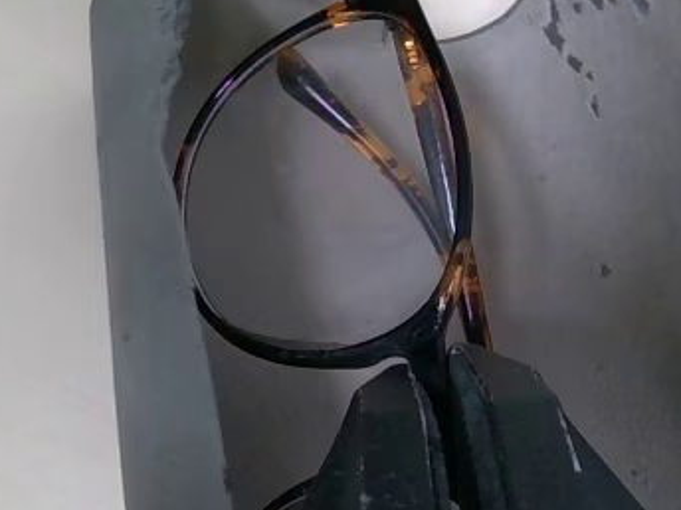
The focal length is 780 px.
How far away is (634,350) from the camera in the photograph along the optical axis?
118mm

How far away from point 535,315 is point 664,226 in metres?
0.02

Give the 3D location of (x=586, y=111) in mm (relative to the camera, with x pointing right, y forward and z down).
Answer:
(41, 133, -24)

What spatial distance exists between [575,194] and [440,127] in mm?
26

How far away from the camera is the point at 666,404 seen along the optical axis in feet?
0.36

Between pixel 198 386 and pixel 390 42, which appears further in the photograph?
pixel 390 42

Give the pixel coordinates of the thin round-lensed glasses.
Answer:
(325,204)

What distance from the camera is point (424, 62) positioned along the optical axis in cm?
12.9

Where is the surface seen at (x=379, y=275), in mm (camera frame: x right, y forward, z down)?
(6, 127, 4)

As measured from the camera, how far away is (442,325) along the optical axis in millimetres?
111

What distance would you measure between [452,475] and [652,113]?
0.257 feet

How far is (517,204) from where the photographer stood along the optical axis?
0.444ft

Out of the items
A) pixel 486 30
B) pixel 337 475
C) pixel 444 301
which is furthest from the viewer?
pixel 486 30

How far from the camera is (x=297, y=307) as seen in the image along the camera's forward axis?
0.414ft

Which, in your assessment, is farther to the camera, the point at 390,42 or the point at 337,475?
the point at 390,42

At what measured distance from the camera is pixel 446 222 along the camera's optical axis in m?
0.12

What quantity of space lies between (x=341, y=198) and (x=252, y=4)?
0.04 meters

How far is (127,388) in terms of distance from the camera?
0.328 feet
